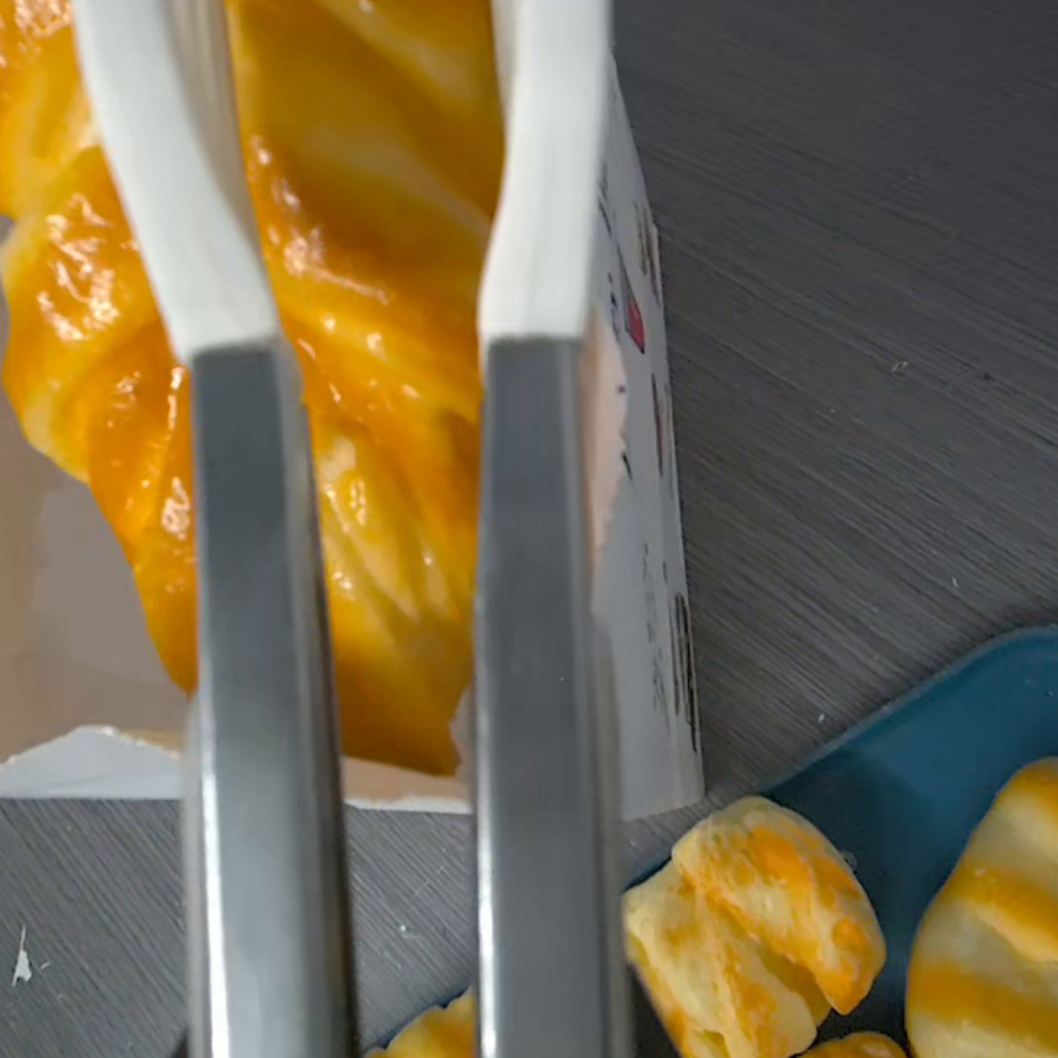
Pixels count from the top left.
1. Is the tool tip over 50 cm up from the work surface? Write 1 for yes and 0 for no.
0
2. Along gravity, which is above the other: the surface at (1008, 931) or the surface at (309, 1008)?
The surface at (309, 1008)
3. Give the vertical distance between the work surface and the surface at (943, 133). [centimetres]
0.0 cm
